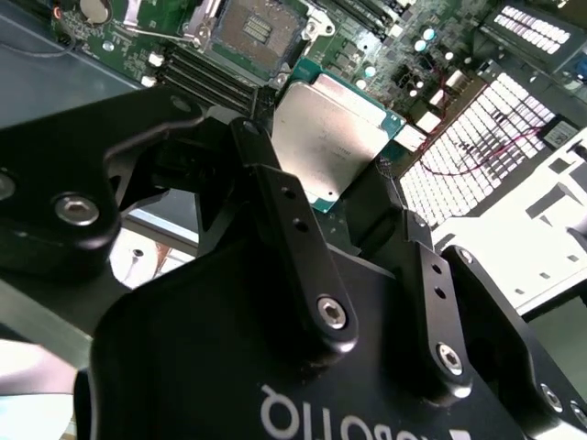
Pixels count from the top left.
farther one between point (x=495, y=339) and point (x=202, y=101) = Point (x=202, y=101)
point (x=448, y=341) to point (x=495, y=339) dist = 0.032 meters
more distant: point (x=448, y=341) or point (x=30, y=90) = Point (x=30, y=90)
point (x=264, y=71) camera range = 0.300 meters
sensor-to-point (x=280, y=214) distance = 0.083 meters
